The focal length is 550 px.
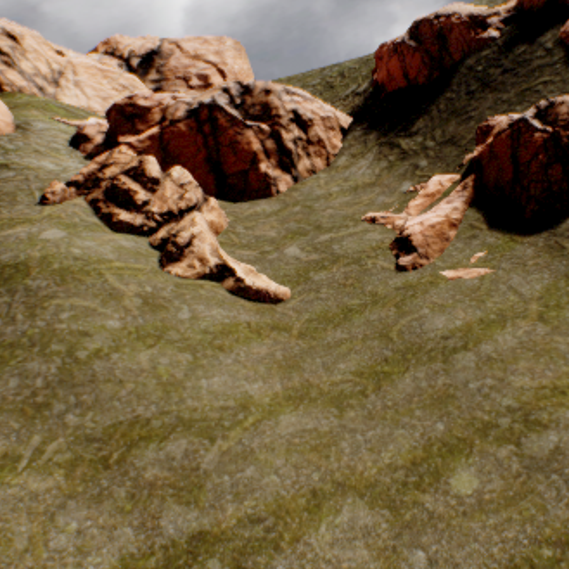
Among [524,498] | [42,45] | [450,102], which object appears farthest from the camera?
[42,45]

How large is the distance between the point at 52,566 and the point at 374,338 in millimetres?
8929

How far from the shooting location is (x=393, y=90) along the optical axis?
104ft

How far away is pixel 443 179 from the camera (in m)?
22.5

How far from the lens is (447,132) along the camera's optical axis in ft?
83.2

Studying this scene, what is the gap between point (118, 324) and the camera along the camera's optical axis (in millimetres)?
16881

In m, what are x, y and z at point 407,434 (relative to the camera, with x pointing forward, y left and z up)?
(12.62, -2.88, -3.41)

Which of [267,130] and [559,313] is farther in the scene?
[267,130]

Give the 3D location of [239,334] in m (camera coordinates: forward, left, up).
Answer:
(16.88, 1.20, -1.42)

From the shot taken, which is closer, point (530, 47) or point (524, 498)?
point (524, 498)

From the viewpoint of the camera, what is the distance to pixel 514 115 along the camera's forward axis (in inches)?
818

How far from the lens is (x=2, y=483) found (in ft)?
43.4

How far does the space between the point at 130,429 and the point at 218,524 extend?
140 inches

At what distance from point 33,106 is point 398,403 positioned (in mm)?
36992

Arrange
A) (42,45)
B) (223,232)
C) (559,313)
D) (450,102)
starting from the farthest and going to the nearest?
(42,45)
(450,102)
(223,232)
(559,313)

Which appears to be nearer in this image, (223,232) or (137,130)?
(223,232)

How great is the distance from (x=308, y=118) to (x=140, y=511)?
865 inches

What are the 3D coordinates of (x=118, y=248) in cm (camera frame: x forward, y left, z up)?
(2033, 558, 135)

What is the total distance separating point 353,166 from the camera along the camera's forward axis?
1093 inches

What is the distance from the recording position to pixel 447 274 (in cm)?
1759

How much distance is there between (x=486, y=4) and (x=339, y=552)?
3165 centimetres

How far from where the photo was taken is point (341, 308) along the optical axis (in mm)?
17551

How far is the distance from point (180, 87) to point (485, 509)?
5644 centimetres
